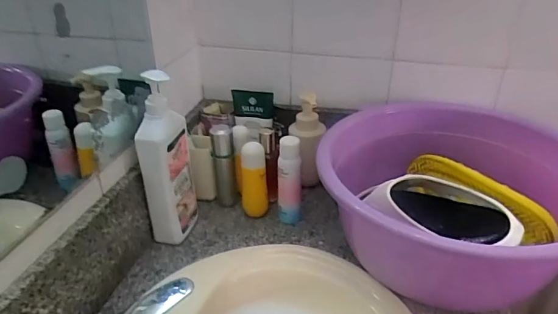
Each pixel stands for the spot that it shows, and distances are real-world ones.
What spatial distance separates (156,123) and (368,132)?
38.9 cm

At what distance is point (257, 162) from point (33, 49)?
66.3 centimetres

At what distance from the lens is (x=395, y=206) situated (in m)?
0.603

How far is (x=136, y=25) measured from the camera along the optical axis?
2.991 ft

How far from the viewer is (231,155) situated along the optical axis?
32.46 inches

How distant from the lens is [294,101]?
37.00 inches

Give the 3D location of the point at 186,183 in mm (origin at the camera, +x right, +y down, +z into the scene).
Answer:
(-166, 48, 784)

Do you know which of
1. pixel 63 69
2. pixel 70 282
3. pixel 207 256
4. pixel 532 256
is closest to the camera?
pixel 532 256

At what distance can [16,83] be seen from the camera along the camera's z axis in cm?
102.2

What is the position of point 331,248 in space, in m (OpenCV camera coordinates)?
(0.092, 0.160, 0.761)

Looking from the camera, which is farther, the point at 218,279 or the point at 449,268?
the point at 218,279

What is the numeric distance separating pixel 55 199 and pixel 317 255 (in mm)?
594

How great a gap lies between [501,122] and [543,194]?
147 mm

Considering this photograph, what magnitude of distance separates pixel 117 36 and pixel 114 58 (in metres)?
0.077

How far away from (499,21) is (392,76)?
28.8cm

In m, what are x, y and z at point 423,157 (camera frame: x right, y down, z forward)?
(0.267, 0.002, 0.805)

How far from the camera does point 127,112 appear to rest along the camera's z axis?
0.698m

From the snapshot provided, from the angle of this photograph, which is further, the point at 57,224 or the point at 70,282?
the point at 57,224

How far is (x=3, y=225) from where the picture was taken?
31.76 inches

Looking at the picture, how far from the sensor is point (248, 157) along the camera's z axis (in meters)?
0.767

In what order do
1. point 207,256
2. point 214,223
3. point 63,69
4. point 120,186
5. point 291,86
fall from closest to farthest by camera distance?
point 120,186 → point 207,256 → point 214,223 → point 291,86 → point 63,69

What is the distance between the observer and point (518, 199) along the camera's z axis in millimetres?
695

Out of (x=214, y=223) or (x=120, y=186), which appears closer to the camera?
(x=120, y=186)
